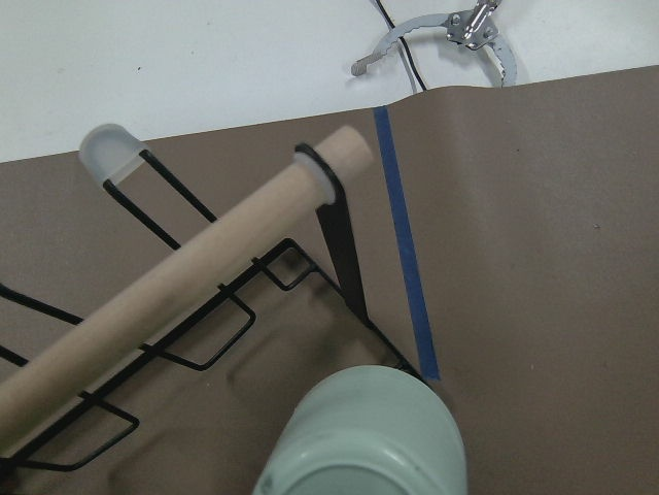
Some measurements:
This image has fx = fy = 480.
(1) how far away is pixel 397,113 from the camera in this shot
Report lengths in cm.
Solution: 34.8 centimeters.
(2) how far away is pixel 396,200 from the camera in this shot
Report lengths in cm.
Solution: 32.5 centimeters.
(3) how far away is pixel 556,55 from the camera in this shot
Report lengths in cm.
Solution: 48.4 centimeters.
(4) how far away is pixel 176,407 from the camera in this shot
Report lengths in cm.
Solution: 28.6 centimeters.
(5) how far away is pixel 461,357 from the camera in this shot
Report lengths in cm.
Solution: 28.3 centimeters.
